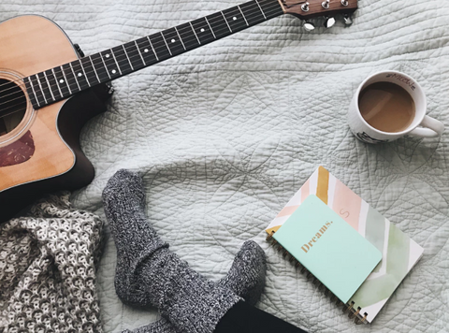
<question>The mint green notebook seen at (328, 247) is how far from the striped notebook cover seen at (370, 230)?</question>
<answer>Approximately 2.9 in.</answer>
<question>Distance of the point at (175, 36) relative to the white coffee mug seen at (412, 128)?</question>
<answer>Approximately 15.2 in.</answer>
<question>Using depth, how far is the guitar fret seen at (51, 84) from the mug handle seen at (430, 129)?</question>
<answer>Approximately 22.7 in.</answer>
